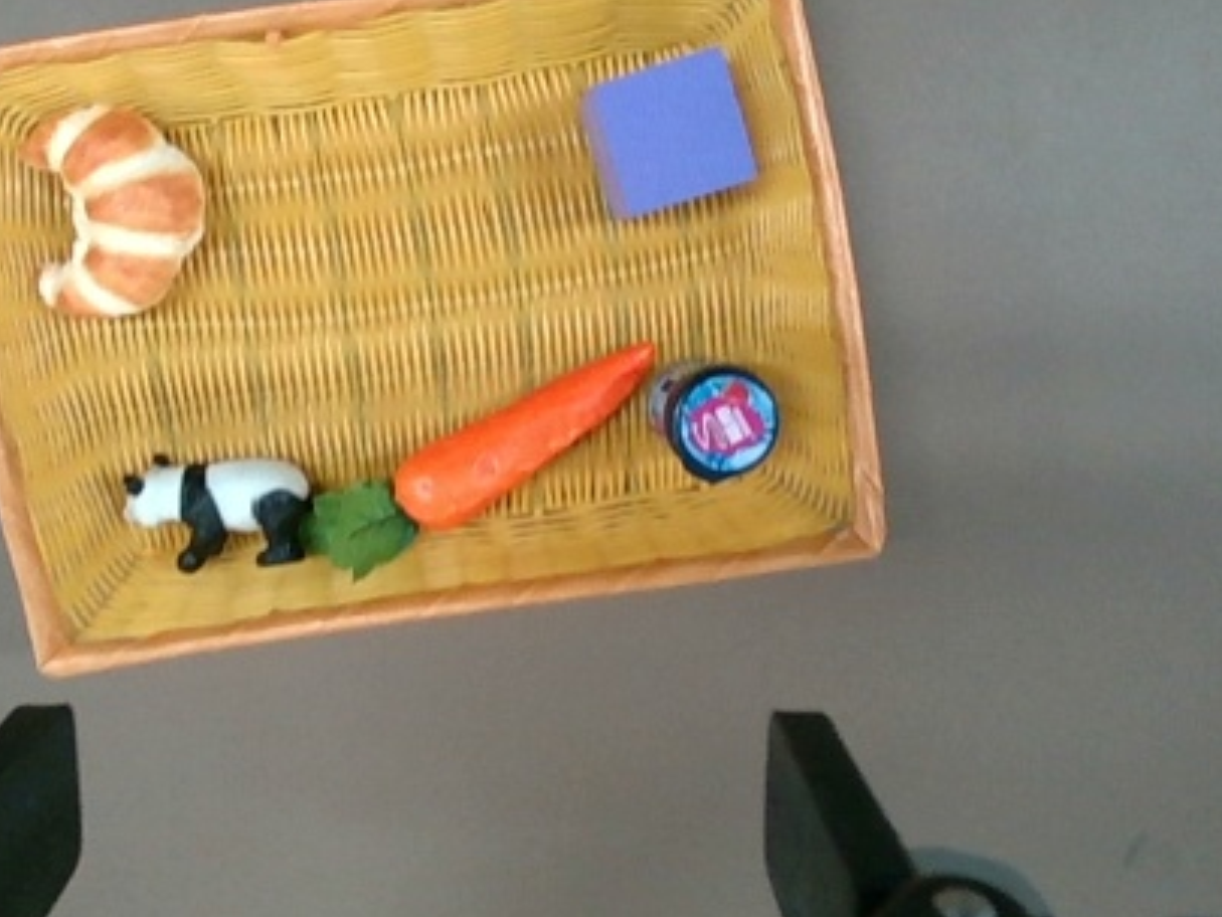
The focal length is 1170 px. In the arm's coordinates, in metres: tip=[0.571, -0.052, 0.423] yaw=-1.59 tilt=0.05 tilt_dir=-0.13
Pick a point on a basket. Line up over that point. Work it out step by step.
Basket: pixel (414, 257)
Going straight down, the gripper lands at: (471, 438)
Offset right in the image ≈ -0.026 m
Offset up in the image ≈ 0.087 m
Image right, in the arm's axes = (cos(yaw), sin(yaw)) = (cos(-1.59), sin(-1.59)) = (-0.019, -1.000)
Image up, in the arm's axes = (-sin(yaw), cos(yaw)) = (1.000, -0.019)
Move = offset right × image right + offset up × image up = -0.026 × (-0.019, -1.000) + 0.087 × (1.000, -0.019) = (0.087, 0.024) m
Target = tip + move = (0.571, -0.052) + (0.087, 0.024) = (0.658, -0.028) m
Length of the move = √(0.087² + 0.024²) = 0.090 m
Already lined up (within 0.02 m)? 0.090 ≥ 0.02, so no
